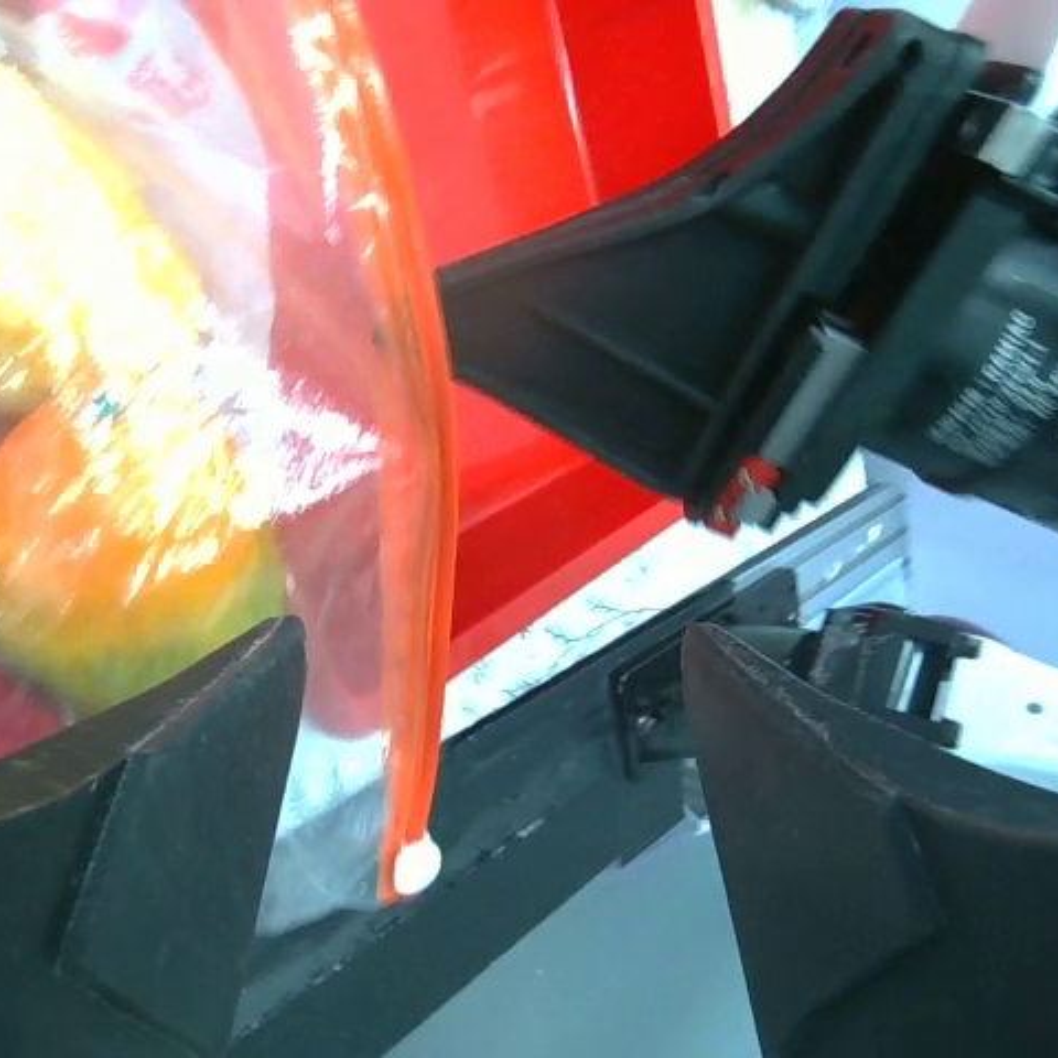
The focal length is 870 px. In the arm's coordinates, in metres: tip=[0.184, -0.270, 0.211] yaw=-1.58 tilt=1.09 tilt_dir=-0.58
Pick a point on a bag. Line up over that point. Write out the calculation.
Bag: pixel (131, 417)
Where the gripper would land: (84, 578)
Offset right in the image ≈ -0.036 m (as if seen from straight overhead; perspective puts the point's pixel right of the landing spot)
Offset up in the image ≈ 0.041 m
Image right, in the arm's axes = (cos(yaw), sin(yaw)) = (cos(-1.58), sin(-1.58)) = (-0.009, -1.000)
Image up, in the arm's axes = (-sin(yaw), cos(yaw)) = (1.000, -0.009)
Move = offset right * image right + offset up * image up = -0.036 * (-0.009, -1.000) + 0.041 * (1.000, -0.009) = (0.041, 0.036) m
New position = tip + move = (0.184, -0.270) + (0.041, 0.036) = (0.225, -0.234) m
Distance to move = sqrt(0.041^2 + 0.036^2) = 0.055 m
Already lined up (within 0.02 m)? 0.055 >= 0.02, so no
